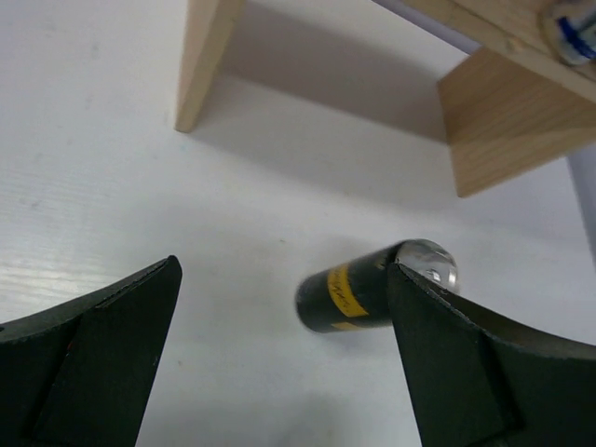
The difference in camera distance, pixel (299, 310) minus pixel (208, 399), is 5cm.
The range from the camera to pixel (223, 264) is 32cm.
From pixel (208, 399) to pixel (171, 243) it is 13cm.
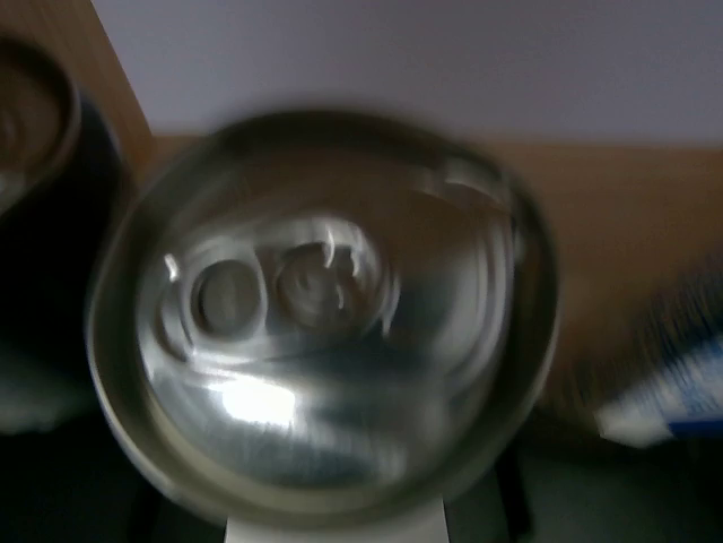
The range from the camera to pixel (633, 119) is 28cm.
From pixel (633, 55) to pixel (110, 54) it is 29cm.
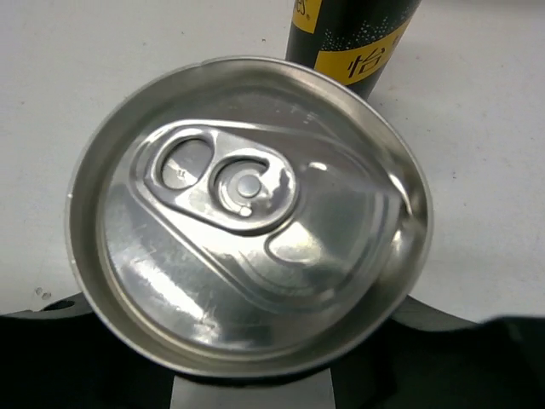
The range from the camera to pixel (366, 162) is 9cm.
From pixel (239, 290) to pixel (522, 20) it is 36cm.
